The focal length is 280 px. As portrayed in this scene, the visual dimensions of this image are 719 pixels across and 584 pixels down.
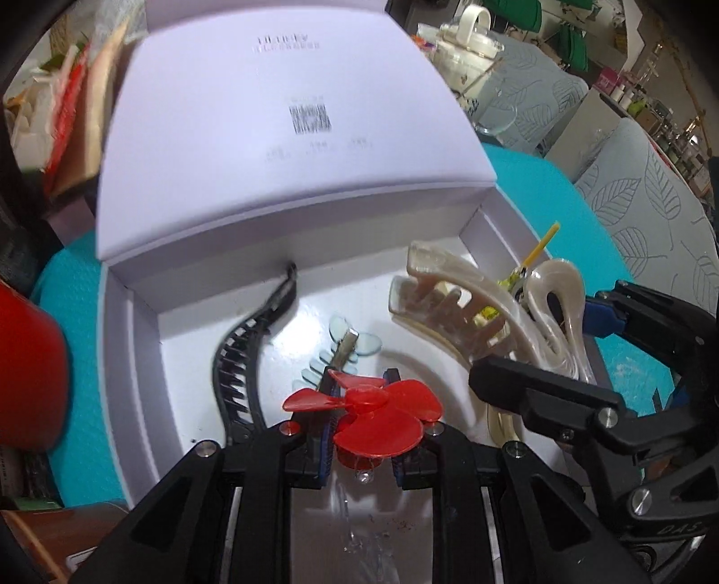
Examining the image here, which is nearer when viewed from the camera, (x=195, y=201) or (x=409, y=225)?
(x=195, y=201)

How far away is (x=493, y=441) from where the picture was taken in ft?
0.434

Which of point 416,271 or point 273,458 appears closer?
point 273,458

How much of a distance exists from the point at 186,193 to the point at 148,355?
79 millimetres

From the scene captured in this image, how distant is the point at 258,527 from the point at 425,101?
0.210 m

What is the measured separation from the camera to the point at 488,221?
163 mm

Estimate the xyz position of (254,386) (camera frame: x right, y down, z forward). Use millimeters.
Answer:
(-47, 37, 115)

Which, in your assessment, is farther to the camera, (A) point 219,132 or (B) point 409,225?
(B) point 409,225

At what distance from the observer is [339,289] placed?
157 millimetres

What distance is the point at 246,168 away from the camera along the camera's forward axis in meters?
0.102

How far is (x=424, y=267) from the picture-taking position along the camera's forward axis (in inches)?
3.39

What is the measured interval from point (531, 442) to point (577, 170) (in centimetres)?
163.6

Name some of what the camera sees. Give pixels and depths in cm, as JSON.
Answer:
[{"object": "red propeller clip", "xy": [373, 413], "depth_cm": 7.9}]

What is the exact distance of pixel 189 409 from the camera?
113mm

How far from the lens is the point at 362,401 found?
0.262 ft

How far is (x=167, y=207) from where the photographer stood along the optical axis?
0.296ft

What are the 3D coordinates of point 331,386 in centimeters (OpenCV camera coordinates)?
(-1.0, 3.1, 9.9)

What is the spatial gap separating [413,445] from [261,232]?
103 millimetres
